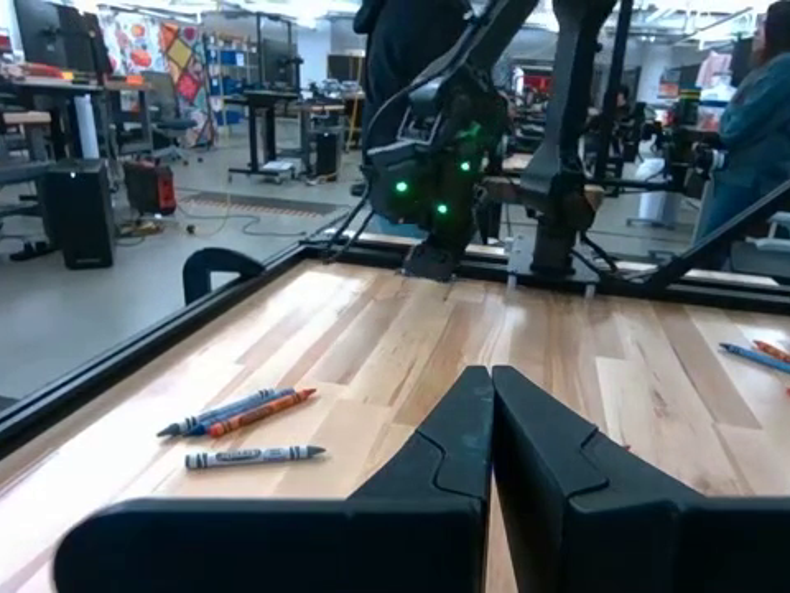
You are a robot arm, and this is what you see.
Q: What forward distance along the tool axis separates the fingertips from the grey crayon at 282,453? Tell me briefly.
A: 21.7 centimeters ahead.
Q: Which way is the blue-grey crayon at 264,396, left or right of the gripper jaws? Answer in a sentence.
A: I'm going with left.
Q: The grey crayon at 282,453 — left of the gripper or not? Answer yes or no.
A: Yes
Q: I want to point straight at the blue-grey crayon at 264,396. In my camera view, up or down? Answer in a sentence.
A: Shift down.
Q: Which one, up or down in the camera frame, makes the tool point straight at the grey crayon at 282,453? Answer in a sentence.
A: The answer is down.
Q: How far should I advance the hand so its fingertips are level with the blue-grey crayon at 264,396? Tell me briefly.
A: 28.8 centimeters.
